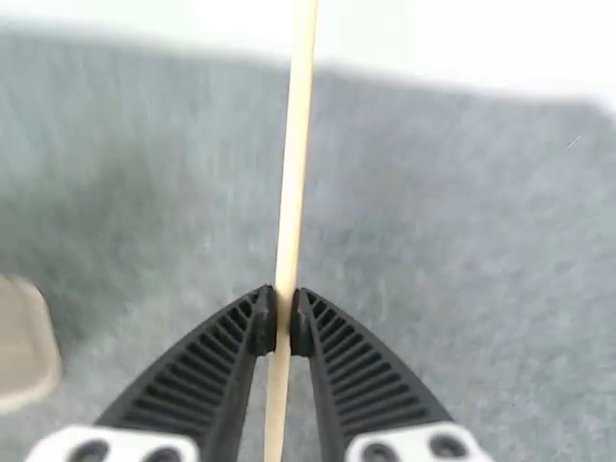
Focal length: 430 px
What's the spatial distance between point <43, 279> and point <340, 404>?
A. 270 millimetres B. 119 millimetres C. 179 millimetres
A. 270 millimetres
Estimate the distance from the camera to point <346, 427>.
A. 41 millimetres B. 82 millimetres C. 58 millimetres D. 29 millimetres
B. 82 millimetres
What distance separates point <77, 405> from point <332, 410>?
A. 360 millimetres B. 167 millimetres C. 246 millimetres
C. 246 millimetres
Guess how far point <332, 410> is from the lens.
A. 43 millimetres B. 87 millimetres
B. 87 millimetres
How far into the scene is point <43, 279>, counting from the camera?
A. 287 millimetres B. 546 millimetres
A. 287 millimetres
How far is point <77, 405> from where the picture was taken?
A. 109 millimetres B. 171 millimetres C. 268 millimetres D. 70 millimetres
C. 268 millimetres
Could you work out the distance between point <320, 337> and point <346, 427>?
A. 63 millimetres B. 32 millimetres
B. 32 millimetres
